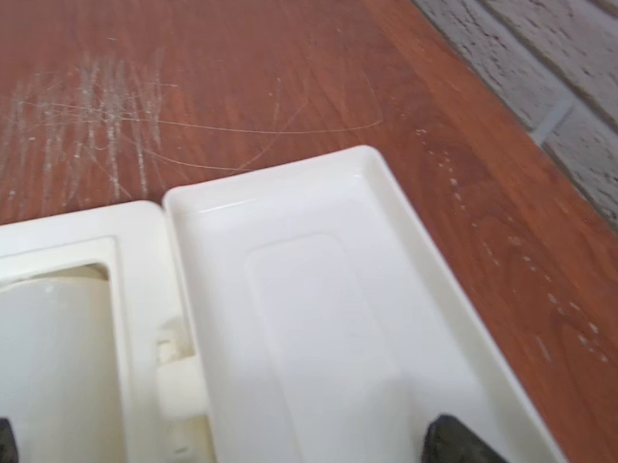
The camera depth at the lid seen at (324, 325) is 13 centimeters.
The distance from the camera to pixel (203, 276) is 13 centimeters.
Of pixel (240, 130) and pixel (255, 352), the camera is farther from pixel (240, 130).
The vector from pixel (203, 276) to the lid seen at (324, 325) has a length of 4 centimeters.
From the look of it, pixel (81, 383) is 11 centimeters from the camera.
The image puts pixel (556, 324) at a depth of 22 centimeters.
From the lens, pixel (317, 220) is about 15 centimeters away.
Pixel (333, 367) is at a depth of 13 centimeters.
